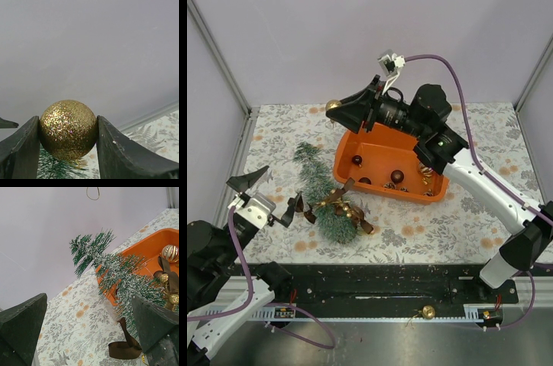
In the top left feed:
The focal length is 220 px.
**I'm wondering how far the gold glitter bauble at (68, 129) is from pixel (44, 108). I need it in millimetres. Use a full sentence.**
The distance separating pixel (44, 108) and the gold glitter bauble at (68, 129) is roughly 626 millimetres.

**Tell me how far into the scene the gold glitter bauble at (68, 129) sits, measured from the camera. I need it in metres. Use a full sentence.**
The distance from the camera to the gold glitter bauble at (68, 129) is 0.121 metres.

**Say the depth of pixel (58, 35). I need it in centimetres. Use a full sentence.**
The distance from the camera to pixel (58, 35) is 61.7 centimetres.

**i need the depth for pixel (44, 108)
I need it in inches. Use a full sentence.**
The camera is separated from pixel (44, 108) by 28.7 inches.

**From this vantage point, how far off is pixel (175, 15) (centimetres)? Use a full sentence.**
Pixel (175, 15) is at a depth of 67.2 centimetres.

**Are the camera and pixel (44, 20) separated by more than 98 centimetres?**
nope

